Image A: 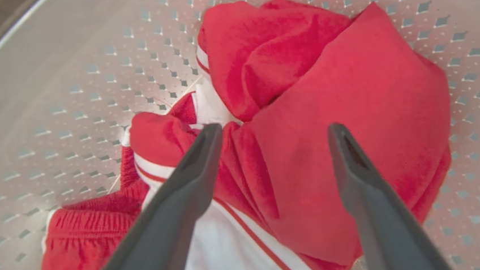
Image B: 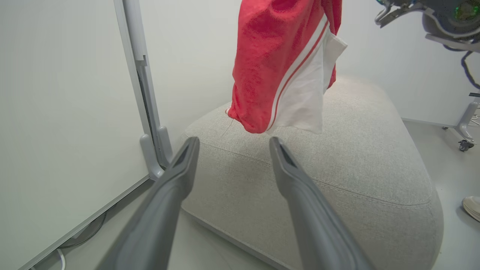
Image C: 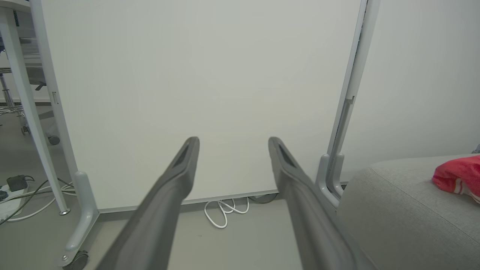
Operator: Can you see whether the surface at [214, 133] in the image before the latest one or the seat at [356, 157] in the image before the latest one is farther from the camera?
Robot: The surface at [214, 133] in the image before the latest one.
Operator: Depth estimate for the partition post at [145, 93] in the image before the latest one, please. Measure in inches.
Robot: 24.4 inches.
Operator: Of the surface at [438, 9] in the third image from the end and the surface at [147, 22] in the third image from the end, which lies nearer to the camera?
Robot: The surface at [438, 9] in the third image from the end.
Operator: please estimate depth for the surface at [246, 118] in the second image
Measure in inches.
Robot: 7.9 inches.
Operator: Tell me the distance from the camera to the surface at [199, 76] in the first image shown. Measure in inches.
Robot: 8.8 inches.
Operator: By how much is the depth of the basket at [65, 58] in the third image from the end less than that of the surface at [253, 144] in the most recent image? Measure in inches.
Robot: 22.6 inches.
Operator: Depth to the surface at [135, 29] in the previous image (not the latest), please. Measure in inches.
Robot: 21.2 inches.
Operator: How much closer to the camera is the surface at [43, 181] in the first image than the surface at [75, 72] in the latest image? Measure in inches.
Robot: 12.6 inches.
